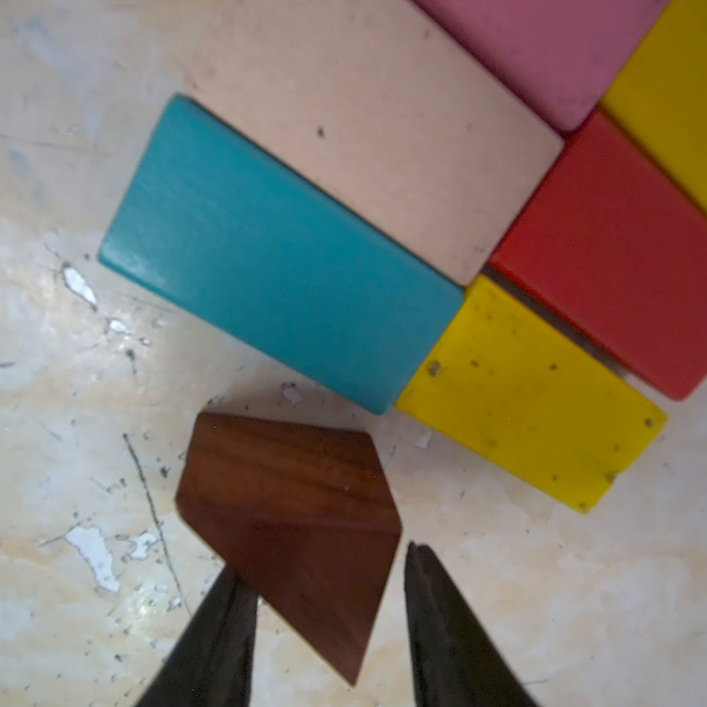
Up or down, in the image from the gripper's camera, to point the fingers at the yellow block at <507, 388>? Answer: up
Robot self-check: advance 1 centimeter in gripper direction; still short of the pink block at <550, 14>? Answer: yes
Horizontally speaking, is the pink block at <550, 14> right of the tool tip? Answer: yes
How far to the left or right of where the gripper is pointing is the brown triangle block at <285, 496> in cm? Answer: 1 centimeter to the left
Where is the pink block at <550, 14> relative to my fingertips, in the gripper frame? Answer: 1.4 inches to the right, 3.9 inches up and 0.9 inches forward
